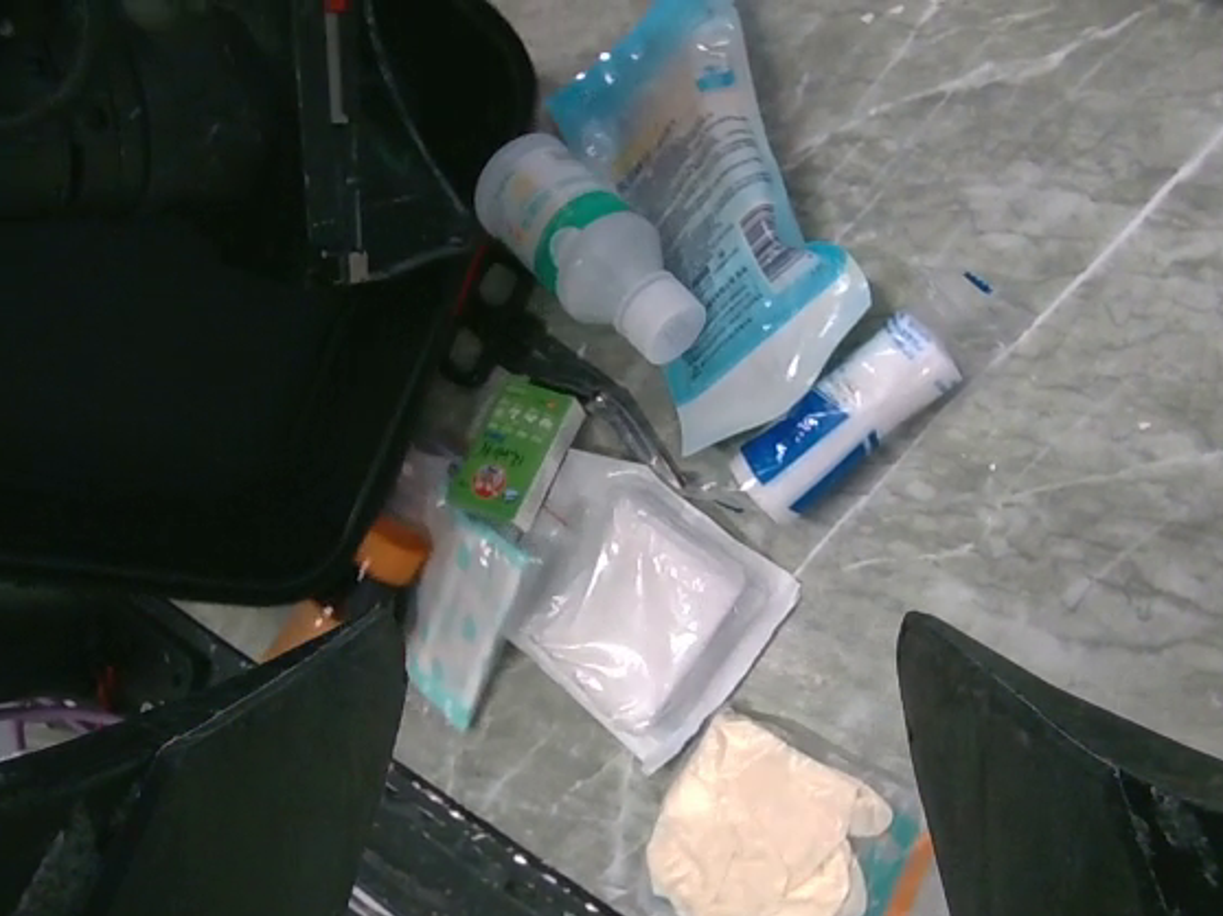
Compute the real length of the small green box.
Answer:
~58 mm
